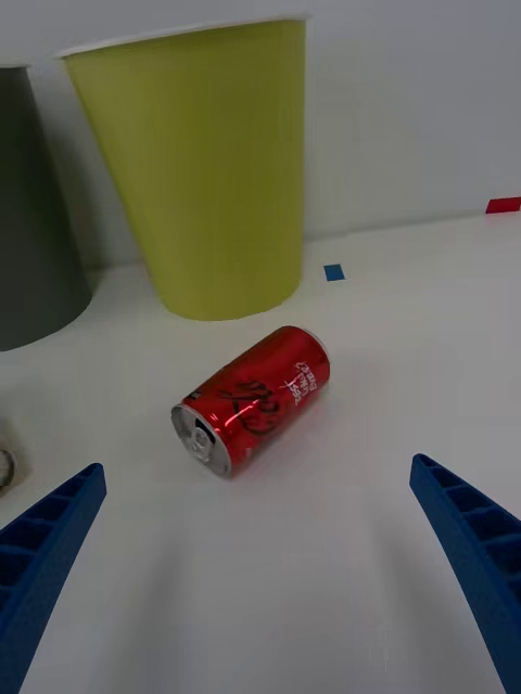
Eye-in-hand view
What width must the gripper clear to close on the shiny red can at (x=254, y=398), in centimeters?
5.7 centimeters
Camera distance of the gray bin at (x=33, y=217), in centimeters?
39.0 centimeters
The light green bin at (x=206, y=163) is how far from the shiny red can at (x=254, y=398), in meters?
0.192 meters
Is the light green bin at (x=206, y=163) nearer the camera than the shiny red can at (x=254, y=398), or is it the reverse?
the shiny red can
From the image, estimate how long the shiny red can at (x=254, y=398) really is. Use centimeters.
11.2 centimeters
